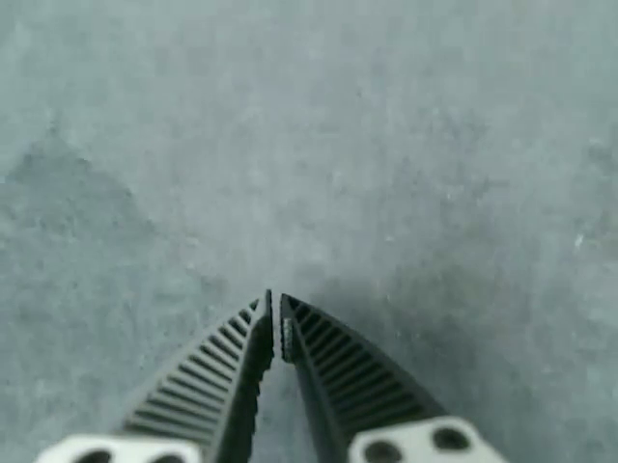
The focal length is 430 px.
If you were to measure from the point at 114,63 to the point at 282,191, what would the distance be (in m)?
0.12

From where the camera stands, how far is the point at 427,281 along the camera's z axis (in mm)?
176

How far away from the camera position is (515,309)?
170 millimetres

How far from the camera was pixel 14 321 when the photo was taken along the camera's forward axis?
174 millimetres

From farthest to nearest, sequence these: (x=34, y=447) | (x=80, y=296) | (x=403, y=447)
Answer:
(x=80, y=296) → (x=34, y=447) → (x=403, y=447)

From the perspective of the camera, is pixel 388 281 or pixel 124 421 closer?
pixel 124 421

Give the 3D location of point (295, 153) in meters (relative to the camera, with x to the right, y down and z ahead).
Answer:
(-0.005, -0.037, 0.205)

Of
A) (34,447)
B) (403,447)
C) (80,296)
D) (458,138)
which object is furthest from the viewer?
(458,138)

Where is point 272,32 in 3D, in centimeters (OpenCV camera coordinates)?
(-1.9, -11.0, 24.0)

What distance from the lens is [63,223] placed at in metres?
0.19

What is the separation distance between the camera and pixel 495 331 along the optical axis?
6.57 inches

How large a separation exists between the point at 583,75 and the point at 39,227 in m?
0.27

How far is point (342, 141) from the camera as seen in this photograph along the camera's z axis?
207 mm

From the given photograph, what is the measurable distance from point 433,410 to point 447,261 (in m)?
0.10

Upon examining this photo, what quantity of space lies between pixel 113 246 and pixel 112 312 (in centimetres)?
2.9

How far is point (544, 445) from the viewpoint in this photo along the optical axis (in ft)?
0.49

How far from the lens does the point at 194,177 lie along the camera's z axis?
0.20 m

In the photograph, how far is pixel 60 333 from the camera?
0.17 meters

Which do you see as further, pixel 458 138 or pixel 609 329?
pixel 458 138

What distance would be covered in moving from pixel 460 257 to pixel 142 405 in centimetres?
13.7

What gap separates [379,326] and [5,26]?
270 millimetres

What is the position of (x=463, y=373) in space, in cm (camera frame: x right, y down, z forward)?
(5.7, 5.2, 16.1)

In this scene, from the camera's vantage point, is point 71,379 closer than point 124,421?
No
